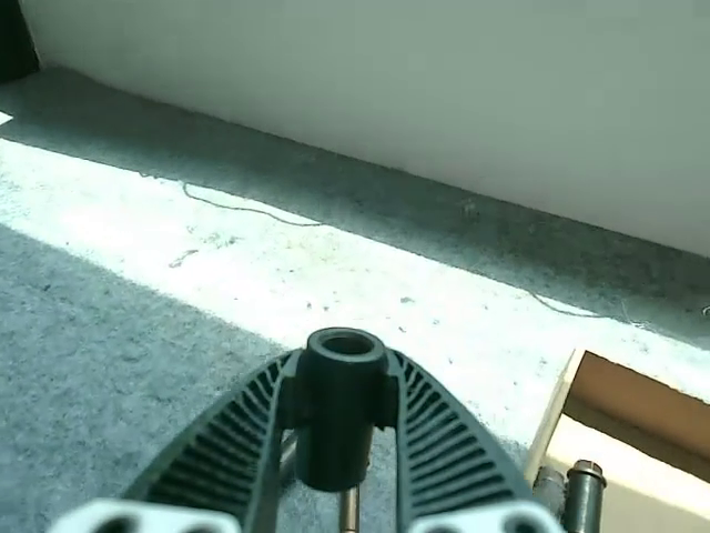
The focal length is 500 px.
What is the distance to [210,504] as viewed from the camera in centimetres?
7.9

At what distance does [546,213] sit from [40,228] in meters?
0.458

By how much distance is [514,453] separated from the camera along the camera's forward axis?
0.991 ft

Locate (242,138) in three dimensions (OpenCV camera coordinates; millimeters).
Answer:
(-141, -145, 562)

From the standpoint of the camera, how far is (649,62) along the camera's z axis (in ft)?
1.244

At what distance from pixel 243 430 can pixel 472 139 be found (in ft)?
1.415

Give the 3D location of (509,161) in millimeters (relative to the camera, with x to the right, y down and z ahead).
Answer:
(135, -101, 476)

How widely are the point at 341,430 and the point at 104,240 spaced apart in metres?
0.379

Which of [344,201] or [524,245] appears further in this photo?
[344,201]

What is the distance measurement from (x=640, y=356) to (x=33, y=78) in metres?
0.754

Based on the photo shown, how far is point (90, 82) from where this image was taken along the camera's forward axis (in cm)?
64.3

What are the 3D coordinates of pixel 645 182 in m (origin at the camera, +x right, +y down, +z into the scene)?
(0.240, -0.074, 0.436)

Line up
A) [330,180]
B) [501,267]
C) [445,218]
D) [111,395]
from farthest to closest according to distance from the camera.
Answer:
[330,180] → [445,218] → [501,267] → [111,395]

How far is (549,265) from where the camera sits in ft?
1.415

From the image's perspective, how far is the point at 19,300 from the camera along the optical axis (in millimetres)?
370

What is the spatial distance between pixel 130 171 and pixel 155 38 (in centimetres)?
17.6

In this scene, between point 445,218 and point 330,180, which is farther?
point 330,180

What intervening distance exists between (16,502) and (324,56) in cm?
42.8

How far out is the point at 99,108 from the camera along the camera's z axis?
596 millimetres

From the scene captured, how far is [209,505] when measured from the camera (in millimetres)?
78

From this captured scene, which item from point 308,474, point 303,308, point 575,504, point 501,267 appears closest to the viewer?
point 308,474

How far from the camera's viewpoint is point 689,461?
30.1cm
